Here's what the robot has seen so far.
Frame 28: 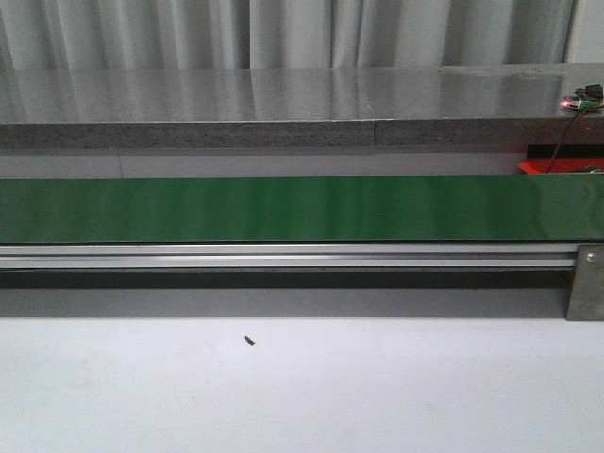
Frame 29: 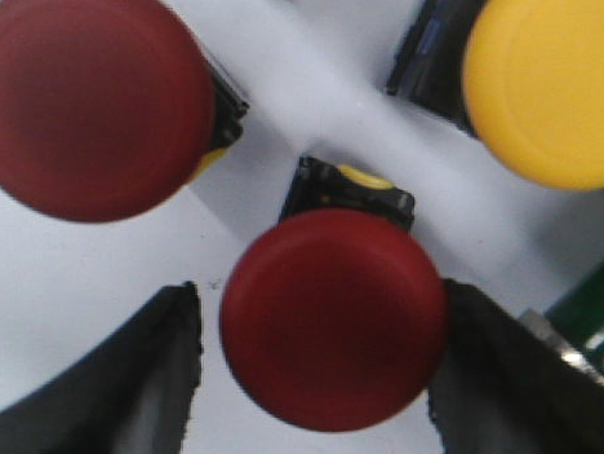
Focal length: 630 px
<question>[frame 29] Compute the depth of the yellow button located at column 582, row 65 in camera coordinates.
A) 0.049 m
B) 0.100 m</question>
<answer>B</answer>
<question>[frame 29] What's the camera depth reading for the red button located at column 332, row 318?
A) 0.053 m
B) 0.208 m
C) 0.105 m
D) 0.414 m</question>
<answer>C</answer>
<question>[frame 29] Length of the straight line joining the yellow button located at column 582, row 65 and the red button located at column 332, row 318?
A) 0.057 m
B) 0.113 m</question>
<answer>A</answer>
